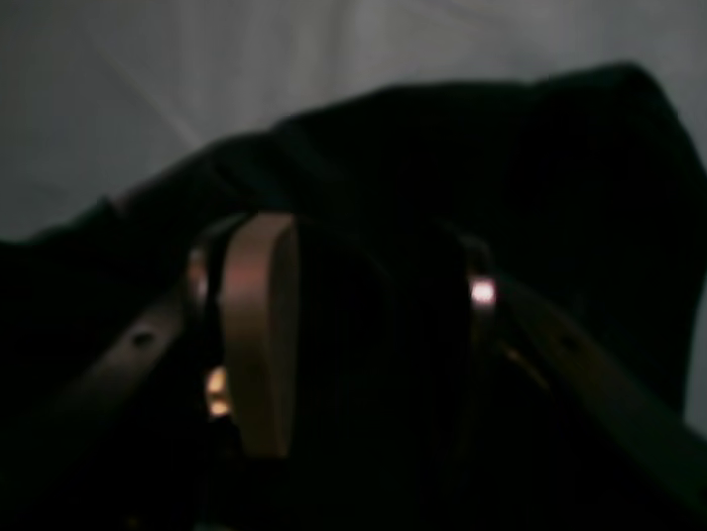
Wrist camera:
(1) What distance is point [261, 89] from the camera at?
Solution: Around 27.8 centimetres.
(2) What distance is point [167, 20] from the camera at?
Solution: Around 33.1 centimetres.
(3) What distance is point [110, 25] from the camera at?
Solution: Around 36.2 centimetres.
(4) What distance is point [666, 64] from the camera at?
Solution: Around 17.7 centimetres.
